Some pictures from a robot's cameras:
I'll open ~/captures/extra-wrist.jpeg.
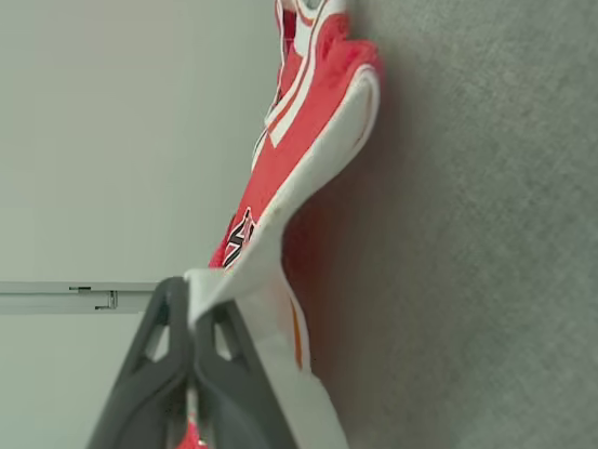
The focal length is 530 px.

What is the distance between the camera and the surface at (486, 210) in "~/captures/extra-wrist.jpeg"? 16.0 cm
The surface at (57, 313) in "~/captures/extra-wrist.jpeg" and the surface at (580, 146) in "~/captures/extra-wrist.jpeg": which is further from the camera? the surface at (57, 313) in "~/captures/extra-wrist.jpeg"
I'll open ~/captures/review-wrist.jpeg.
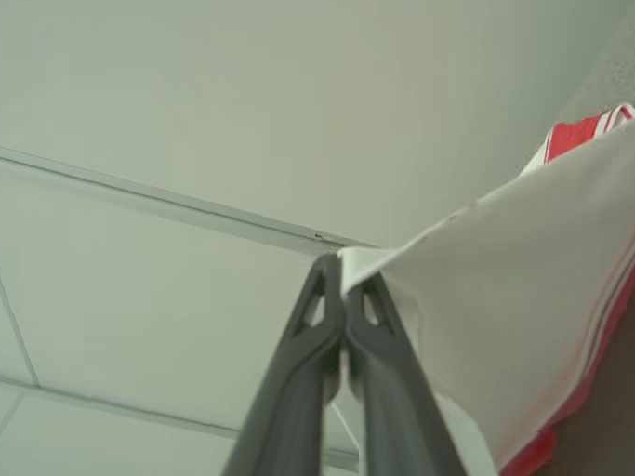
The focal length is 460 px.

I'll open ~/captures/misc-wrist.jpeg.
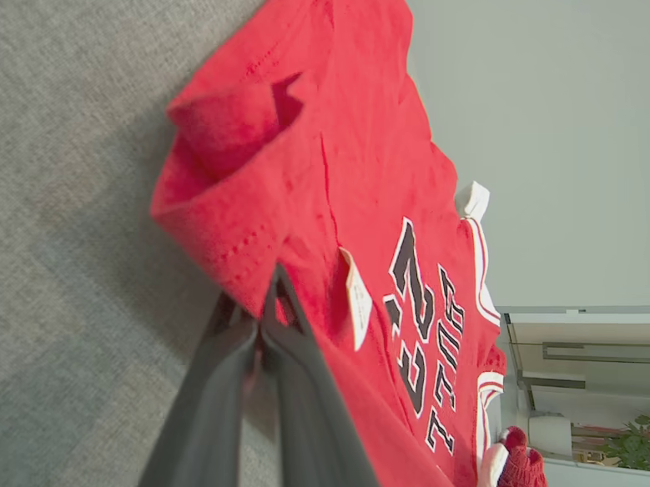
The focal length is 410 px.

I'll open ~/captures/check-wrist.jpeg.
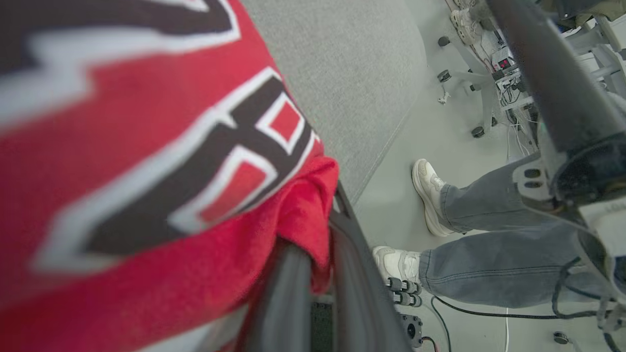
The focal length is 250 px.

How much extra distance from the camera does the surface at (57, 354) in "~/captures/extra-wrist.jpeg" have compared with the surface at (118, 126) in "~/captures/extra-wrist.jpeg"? 19.6 cm
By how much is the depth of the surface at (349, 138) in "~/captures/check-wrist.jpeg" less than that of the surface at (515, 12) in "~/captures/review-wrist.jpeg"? 36.1 cm
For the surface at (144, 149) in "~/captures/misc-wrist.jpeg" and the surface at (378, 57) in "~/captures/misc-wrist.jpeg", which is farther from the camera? the surface at (378, 57) in "~/captures/misc-wrist.jpeg"
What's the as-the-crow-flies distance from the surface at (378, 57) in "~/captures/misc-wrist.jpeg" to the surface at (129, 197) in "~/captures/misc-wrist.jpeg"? 17.8 cm
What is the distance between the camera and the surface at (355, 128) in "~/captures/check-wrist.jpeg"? 20.9 cm
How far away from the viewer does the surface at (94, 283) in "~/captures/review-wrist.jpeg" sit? 95.6 cm
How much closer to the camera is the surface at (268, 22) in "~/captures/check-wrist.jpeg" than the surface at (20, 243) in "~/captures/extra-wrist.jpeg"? 47.7 cm
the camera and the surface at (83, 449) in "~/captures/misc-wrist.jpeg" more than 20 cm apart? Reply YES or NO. NO
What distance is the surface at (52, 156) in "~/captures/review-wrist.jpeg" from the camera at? 74.6 cm
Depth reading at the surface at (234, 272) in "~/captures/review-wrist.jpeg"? 92.6 cm
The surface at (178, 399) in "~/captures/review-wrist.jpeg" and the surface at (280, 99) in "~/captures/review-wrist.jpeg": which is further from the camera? the surface at (178, 399) in "~/captures/review-wrist.jpeg"
